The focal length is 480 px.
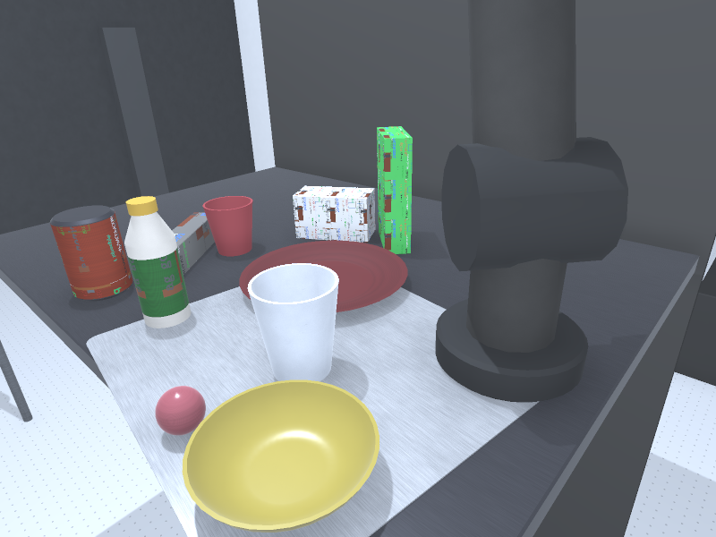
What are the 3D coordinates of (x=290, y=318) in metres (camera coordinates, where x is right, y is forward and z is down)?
(-0.058, 0.408, 0.043)

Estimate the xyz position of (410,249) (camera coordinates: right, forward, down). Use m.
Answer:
(0.080, 0.728, -0.029)

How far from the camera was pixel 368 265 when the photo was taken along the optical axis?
67.9 centimetres

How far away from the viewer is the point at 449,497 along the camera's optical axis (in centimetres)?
33.9

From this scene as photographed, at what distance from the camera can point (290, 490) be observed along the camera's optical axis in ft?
1.123

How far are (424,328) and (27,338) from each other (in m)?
2.282

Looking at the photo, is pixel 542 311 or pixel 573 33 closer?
pixel 573 33

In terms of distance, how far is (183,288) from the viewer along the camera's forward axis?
1.847 feet

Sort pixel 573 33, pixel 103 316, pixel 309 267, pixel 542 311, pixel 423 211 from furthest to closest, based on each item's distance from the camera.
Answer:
pixel 423 211, pixel 103 316, pixel 309 267, pixel 542 311, pixel 573 33

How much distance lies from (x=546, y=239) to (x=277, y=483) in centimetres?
27.5

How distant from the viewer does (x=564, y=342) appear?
1.453 ft

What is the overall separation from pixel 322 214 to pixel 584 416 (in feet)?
1.625

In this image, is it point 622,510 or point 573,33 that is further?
point 622,510

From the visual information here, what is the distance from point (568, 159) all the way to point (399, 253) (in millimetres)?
378

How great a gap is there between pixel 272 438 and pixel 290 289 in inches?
5.82

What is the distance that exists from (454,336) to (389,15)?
28.14 inches

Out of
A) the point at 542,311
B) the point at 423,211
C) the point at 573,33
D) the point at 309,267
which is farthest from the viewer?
the point at 423,211

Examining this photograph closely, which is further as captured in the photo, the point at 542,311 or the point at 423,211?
the point at 423,211

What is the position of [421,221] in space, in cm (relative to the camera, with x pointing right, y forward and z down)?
(11.6, 86.1, -8.5)

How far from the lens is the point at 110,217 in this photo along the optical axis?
0.607m

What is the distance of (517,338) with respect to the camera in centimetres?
42.5

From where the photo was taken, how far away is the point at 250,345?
20.42 inches

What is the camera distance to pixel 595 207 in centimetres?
36.6
